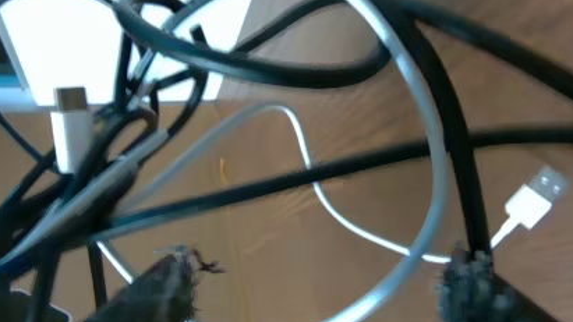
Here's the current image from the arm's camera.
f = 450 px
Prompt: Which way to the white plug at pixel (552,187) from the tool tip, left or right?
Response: right

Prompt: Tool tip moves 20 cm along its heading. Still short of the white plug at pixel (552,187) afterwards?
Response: no

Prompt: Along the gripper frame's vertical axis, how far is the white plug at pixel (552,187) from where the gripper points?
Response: down 5.0 cm

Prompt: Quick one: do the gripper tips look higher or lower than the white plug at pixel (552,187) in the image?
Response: lower

